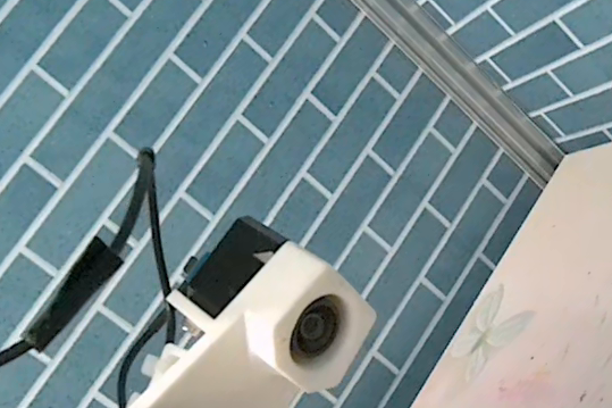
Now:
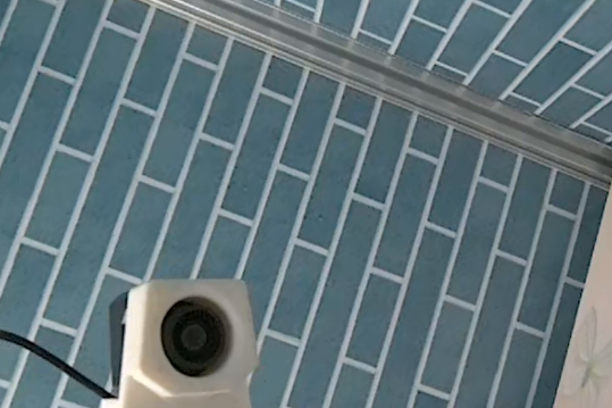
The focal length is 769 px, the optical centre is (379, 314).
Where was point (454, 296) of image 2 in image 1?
[375, 230]
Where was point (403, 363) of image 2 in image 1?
hidden
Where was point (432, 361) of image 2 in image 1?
hidden
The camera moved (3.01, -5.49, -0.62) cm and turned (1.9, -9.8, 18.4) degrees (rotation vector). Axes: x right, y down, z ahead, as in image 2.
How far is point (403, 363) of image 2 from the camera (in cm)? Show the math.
In image 1: hidden, so can't triangulate
Depth by eye ≈ 79.3 cm
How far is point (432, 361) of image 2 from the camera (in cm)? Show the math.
In image 1: hidden, so can't triangulate
Depth by eye ≈ 79.8 cm
